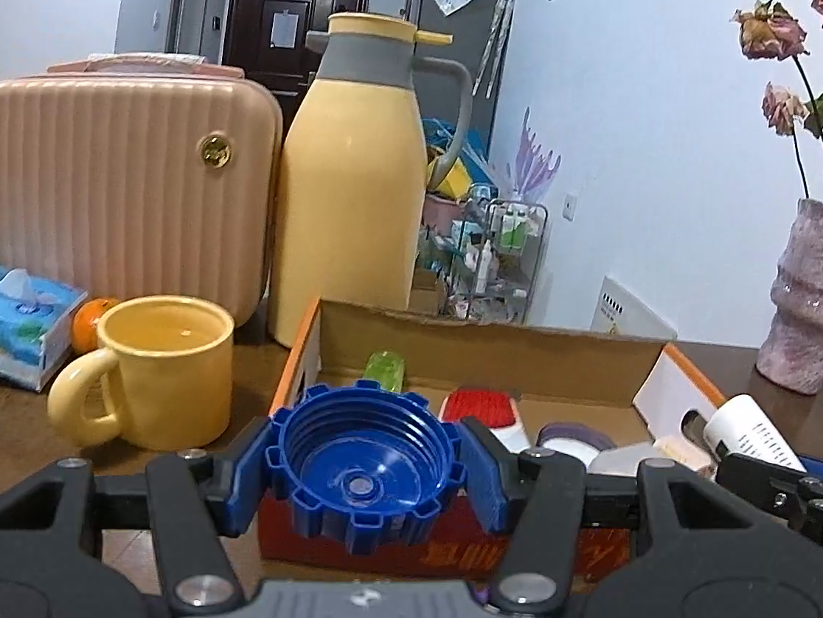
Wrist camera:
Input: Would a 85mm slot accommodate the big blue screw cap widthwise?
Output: yes
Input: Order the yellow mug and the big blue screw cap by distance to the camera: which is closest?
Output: big blue screw cap
